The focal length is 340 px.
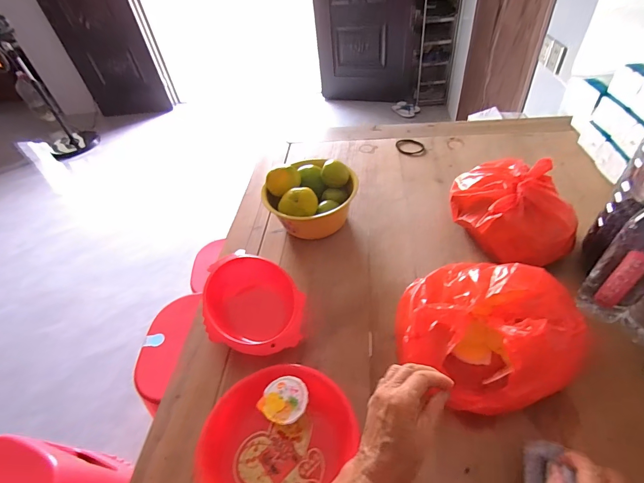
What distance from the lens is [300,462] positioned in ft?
1.365

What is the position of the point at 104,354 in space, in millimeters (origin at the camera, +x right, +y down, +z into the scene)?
(-911, 472, 1423)

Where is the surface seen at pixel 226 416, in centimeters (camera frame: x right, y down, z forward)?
(-12.1, 22.2, 43.4)

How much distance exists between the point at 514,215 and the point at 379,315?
0.864ft

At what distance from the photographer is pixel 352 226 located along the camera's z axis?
69.0 centimetres

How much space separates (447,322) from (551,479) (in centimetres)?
18.2

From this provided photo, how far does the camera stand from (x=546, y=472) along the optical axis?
1.150 feet

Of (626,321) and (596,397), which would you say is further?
(626,321)

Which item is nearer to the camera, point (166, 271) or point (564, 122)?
point (564, 122)

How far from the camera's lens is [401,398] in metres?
0.317

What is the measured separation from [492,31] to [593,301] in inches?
70.55

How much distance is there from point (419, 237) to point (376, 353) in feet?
0.813

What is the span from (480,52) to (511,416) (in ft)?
6.735

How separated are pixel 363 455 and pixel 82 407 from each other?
1.440 m

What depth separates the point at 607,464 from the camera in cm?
37.9

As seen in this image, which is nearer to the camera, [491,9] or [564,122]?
[564,122]

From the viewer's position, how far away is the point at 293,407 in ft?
1.396

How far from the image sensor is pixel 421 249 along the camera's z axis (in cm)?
62.2

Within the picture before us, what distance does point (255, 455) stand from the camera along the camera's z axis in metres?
0.428

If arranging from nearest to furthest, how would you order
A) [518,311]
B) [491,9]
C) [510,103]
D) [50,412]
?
1. [518,311]
2. [50,412]
3. [510,103]
4. [491,9]

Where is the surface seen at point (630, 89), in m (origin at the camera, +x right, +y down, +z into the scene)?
(0.597, -0.295, 0.660)

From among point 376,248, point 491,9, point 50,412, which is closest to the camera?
point 376,248

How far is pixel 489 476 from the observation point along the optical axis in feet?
1.254
